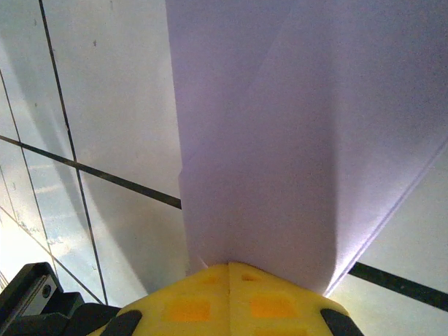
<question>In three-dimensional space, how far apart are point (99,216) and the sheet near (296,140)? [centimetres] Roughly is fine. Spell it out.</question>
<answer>Twelve centimetres</answer>
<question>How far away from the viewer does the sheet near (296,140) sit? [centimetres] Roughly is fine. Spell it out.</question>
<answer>Seven centimetres</answer>
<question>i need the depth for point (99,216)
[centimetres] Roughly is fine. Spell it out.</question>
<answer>Fifteen centimetres</answer>
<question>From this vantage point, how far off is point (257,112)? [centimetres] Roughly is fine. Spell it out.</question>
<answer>Seven centimetres</answer>
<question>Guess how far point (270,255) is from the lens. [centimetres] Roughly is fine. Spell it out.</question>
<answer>Eight centimetres</answer>
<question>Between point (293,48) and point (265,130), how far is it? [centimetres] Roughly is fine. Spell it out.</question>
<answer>Two centimetres</answer>
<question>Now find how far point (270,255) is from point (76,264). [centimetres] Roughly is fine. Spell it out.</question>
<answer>Eighteen centimetres</answer>
